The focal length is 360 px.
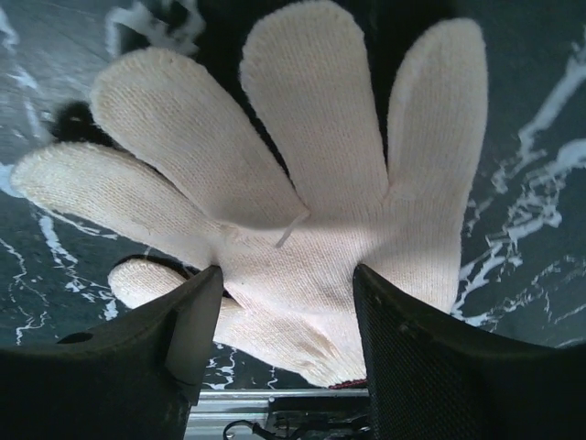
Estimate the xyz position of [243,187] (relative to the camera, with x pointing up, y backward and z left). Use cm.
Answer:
(1.1, -10.9, 1.5)

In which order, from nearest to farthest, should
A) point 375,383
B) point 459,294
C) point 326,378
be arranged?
point 375,383, point 459,294, point 326,378

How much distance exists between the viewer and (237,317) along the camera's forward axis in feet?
0.540

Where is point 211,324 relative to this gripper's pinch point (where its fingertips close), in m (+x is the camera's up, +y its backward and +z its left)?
(-0.016, 0.023, 0.026)

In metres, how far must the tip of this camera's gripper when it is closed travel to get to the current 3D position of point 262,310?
0.025

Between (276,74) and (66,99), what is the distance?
5.7 cm

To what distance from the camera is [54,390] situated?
4.8 centimetres

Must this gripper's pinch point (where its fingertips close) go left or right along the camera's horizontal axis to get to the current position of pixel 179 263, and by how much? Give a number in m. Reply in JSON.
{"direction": "left", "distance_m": 0.044}

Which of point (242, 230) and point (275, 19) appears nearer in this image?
point (275, 19)

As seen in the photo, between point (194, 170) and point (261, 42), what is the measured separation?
41mm

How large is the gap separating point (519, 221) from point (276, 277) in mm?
98

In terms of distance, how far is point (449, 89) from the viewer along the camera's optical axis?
3.47 inches

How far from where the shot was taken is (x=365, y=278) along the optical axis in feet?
0.412

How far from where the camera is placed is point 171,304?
0.312ft

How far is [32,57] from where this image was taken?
0.087 metres

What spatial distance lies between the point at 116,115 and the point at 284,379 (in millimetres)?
202

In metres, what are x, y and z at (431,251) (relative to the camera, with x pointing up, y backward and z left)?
(-0.010, -0.135, -0.052)

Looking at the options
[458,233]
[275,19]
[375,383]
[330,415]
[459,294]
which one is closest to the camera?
[275,19]

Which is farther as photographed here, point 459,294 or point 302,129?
point 459,294

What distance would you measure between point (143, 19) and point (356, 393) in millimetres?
271

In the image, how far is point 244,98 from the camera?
0.098m

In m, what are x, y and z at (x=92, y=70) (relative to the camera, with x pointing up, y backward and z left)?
(0.039, -0.090, 0.051)

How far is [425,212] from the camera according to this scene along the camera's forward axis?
0.392ft

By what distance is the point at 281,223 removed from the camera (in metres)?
0.119

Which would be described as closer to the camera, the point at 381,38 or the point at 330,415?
the point at 381,38

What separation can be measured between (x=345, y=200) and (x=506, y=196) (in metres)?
0.063

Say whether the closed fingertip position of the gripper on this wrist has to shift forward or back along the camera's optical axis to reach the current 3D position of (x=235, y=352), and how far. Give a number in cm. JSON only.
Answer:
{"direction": "forward", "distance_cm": 5.8}
